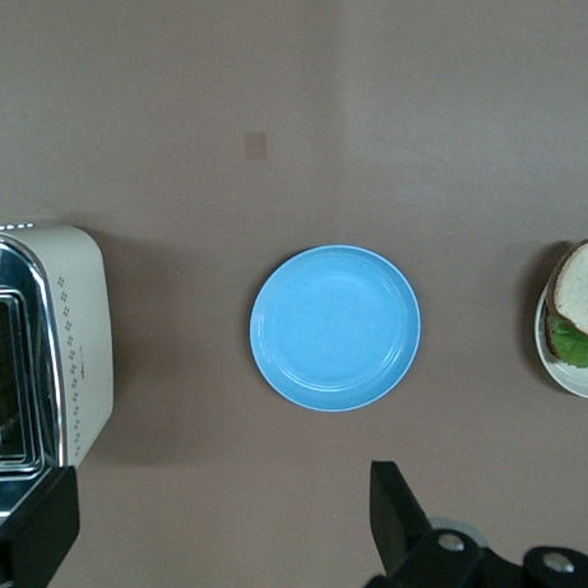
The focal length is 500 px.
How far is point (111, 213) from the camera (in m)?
0.56
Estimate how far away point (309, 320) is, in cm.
58.5
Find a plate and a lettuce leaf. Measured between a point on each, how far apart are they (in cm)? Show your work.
Plate: at (336, 313), depth ≈ 58.5 cm
Lettuce leaf: at (577, 348), depth ≈ 57.4 cm
Difference in the image plane ≈ 28.5 cm
Depth difference = 58.5 - 57.4 = 1.1 cm
Distance = sqrt(difference in the image plane^2 + depth difference^2) = sqrt(28.5^2 + 1.1^2) = 28.5 cm
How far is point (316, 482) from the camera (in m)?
0.63
